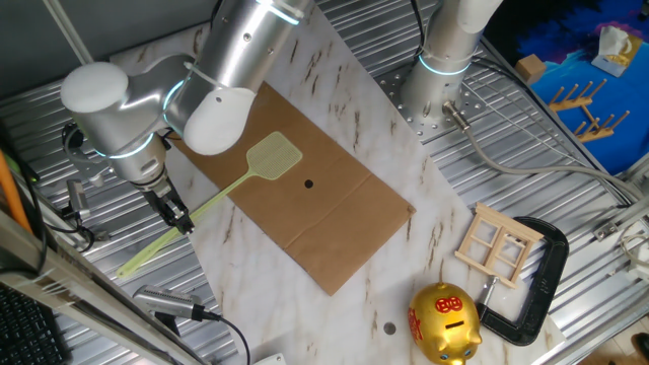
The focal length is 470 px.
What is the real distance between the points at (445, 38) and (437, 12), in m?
0.055
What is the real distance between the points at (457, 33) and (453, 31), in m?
0.010
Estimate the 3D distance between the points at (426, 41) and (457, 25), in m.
0.101
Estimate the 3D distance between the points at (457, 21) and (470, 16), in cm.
2.9
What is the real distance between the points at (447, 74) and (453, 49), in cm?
8.0
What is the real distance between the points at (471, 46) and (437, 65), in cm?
8.3
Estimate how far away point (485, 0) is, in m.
0.889
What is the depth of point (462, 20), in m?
0.931
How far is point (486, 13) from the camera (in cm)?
93.2
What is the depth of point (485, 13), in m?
0.930
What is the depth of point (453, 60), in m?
1.037
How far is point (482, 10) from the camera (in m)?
0.913
